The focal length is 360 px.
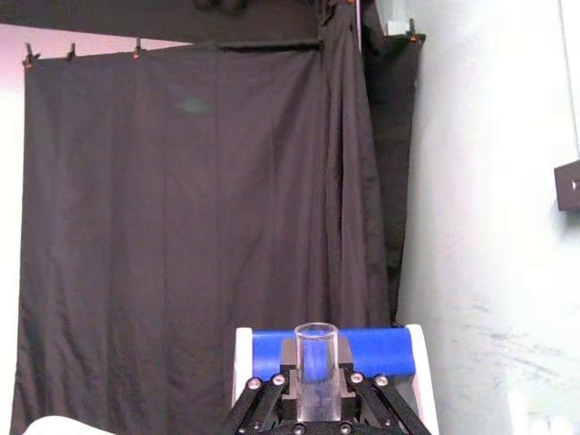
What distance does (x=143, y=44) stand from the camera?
1.369 m

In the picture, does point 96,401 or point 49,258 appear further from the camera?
point 49,258

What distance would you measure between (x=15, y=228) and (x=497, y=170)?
1.579 m

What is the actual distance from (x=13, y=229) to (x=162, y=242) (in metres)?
0.570

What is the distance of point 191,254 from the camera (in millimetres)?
1214

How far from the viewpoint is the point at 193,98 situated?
130.7 cm

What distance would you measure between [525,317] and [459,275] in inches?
9.67

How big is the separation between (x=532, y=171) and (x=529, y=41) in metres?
0.302

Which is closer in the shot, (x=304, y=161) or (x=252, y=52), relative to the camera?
(x=304, y=161)

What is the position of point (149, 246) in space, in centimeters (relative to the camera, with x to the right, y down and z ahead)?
(-49.6, 7.9, 122.9)

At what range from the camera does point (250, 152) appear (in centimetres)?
125.5

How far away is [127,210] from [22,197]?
15.98 inches

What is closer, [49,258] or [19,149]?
[49,258]

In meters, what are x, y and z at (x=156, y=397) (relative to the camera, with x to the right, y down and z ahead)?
(-0.445, 0.564, 1.146)

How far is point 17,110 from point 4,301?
720 millimetres

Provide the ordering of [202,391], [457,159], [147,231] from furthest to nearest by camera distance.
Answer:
1. [147,231]
2. [202,391]
3. [457,159]

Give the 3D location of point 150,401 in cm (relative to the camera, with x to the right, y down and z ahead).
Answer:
(-46.3, 57.6, 114.6)

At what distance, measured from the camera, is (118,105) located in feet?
4.361

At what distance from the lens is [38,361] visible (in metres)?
1.201

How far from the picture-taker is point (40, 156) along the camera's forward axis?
51.39 inches

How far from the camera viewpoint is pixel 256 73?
1318 millimetres

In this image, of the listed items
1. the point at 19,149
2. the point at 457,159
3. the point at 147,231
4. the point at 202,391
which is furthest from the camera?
the point at 19,149

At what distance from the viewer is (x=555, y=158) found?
0.737 meters
